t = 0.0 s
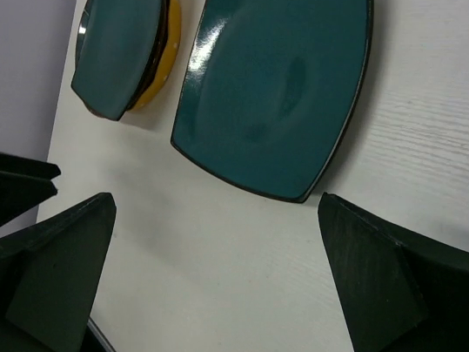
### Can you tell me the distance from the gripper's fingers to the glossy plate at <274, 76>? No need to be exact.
~0.16m

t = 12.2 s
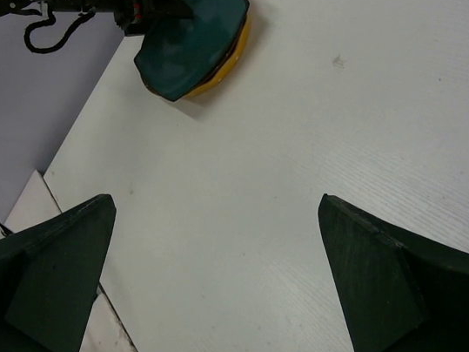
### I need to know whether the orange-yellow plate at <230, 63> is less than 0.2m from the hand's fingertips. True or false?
false

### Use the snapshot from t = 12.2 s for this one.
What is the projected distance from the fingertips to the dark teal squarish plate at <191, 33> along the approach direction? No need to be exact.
~0.39m

